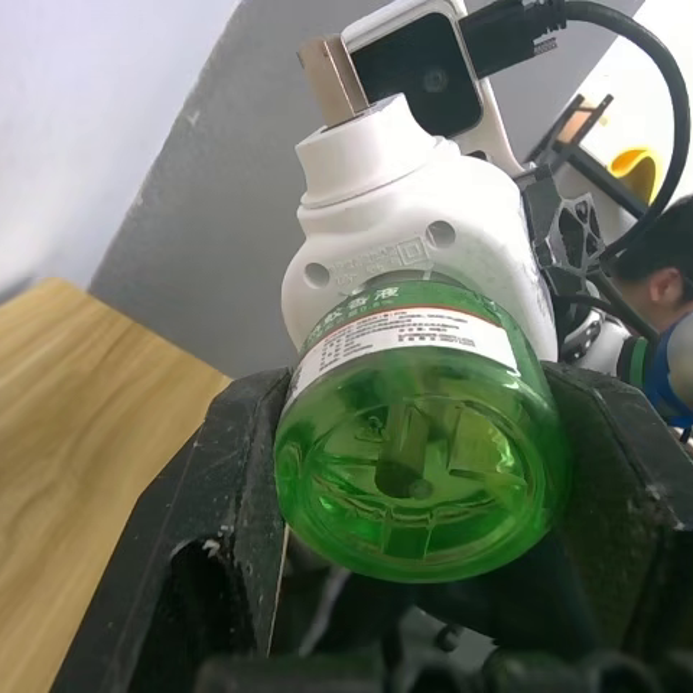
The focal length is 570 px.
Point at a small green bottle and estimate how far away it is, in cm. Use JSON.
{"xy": [423, 461], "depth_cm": 8.3}
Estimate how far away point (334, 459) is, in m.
0.08
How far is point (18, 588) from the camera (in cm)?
29.0
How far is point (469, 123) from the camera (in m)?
0.20
